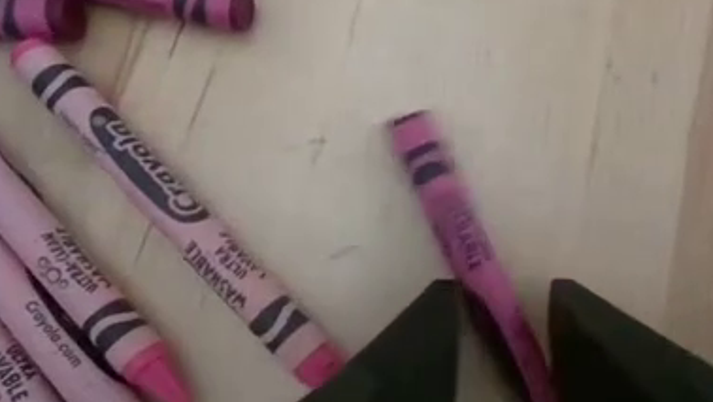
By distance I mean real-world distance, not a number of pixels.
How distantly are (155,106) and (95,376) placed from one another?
0.165 feet

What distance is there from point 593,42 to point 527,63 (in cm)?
1.4

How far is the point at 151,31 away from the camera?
0.128m

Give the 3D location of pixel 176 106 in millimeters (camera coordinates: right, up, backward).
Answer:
(-34, 18, -125)

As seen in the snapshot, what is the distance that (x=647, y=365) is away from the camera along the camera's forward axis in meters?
0.068

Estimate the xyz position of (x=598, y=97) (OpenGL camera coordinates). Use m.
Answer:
(0.047, 0.020, -0.115)

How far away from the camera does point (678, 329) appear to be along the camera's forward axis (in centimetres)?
10.6

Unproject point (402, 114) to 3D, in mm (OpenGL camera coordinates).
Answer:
(9, 17, -119)

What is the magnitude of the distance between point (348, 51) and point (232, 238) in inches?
1.66

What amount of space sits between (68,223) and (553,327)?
0.298 feet

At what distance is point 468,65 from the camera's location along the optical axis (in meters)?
0.119

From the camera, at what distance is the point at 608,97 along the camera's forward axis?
11.5 centimetres

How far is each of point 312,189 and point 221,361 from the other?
0.035 metres

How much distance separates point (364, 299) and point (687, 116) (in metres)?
0.072

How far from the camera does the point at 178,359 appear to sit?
0.117m

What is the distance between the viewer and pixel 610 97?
0.115 metres

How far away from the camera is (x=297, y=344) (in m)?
0.111

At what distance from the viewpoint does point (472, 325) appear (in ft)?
0.364
